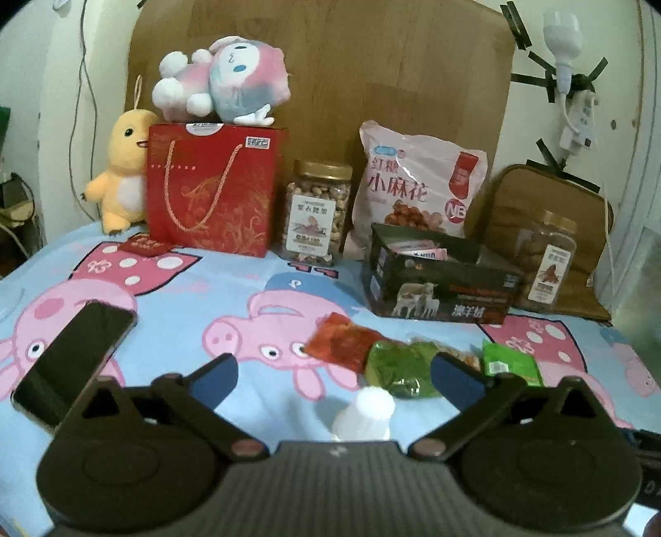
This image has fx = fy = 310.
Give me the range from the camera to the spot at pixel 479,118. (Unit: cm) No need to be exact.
About 45 cm.

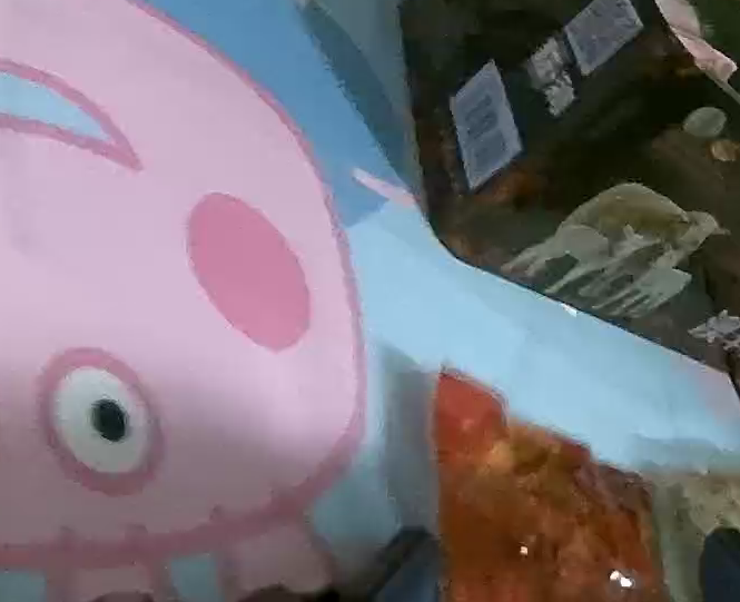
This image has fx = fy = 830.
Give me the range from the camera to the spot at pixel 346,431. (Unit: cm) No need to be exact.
About 17 cm.

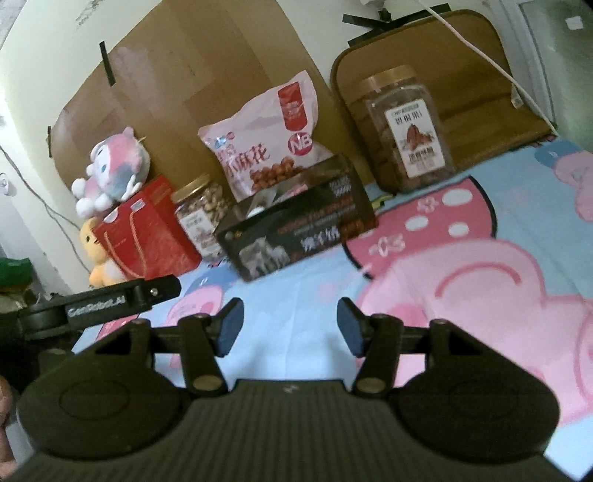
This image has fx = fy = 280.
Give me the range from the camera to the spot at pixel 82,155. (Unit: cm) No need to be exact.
About 56 cm.

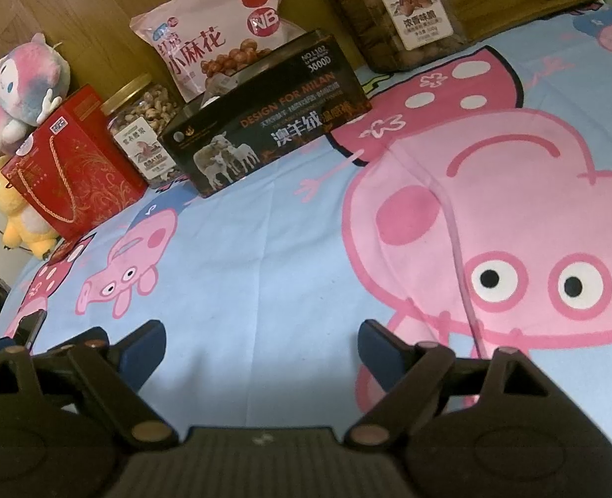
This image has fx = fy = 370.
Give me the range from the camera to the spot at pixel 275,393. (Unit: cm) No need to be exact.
About 18 cm.

